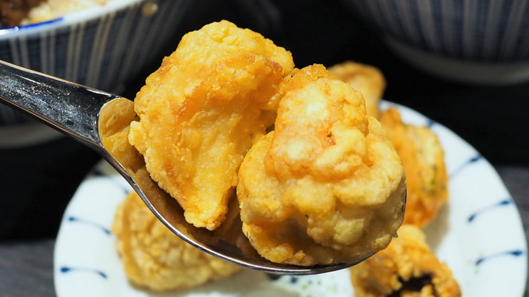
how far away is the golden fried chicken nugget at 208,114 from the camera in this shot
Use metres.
0.172 metres or so.

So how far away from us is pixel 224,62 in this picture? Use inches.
About 6.6 inches.

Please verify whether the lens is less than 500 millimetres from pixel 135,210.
Yes

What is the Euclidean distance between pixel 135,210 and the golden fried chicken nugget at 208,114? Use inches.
Roughly 2.1 inches.

